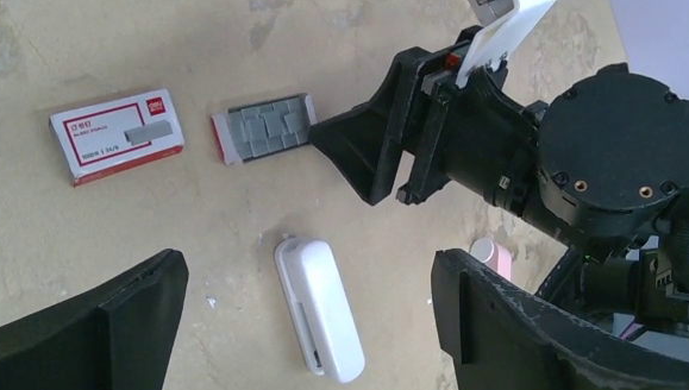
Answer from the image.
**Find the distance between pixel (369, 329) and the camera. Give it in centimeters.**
About 42.9 centimeters from the camera.

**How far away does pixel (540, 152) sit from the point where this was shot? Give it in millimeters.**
About 202 millimeters from the camera.

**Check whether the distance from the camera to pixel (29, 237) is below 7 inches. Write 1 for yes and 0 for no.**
0

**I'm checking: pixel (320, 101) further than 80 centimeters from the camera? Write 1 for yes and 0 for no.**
0

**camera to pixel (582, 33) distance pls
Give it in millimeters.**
I'd estimate 669 millimeters.

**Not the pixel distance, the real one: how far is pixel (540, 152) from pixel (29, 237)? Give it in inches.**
My estimate is 10.5 inches.

